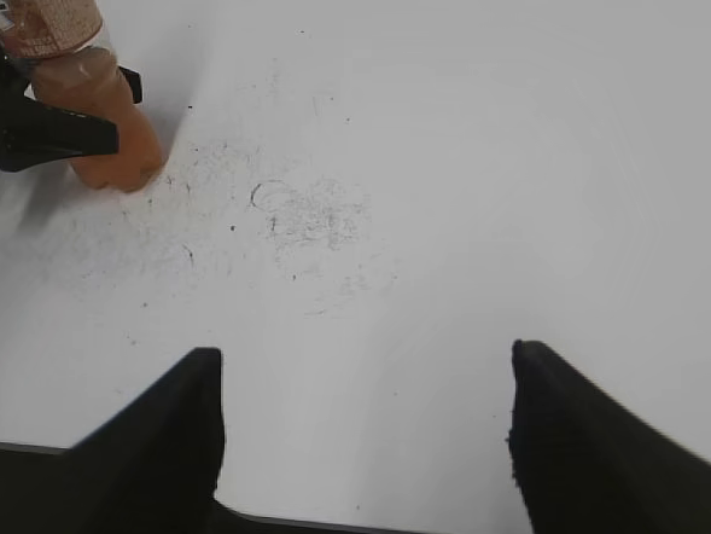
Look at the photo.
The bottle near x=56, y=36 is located 31.8 centimeters from the end effector's fingertips.
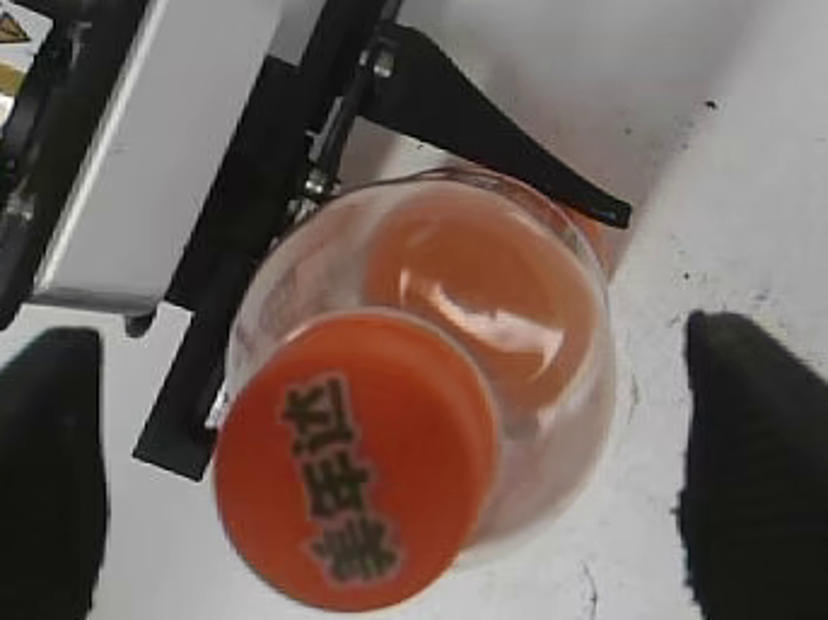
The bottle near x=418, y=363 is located 1.1 centimeters from the end effector's fingertips.
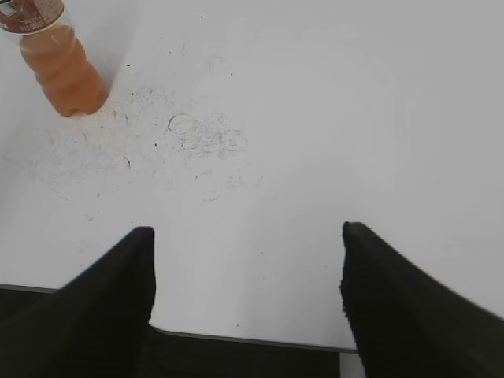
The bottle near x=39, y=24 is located 32.3 centimeters from the end effector's fingertips.
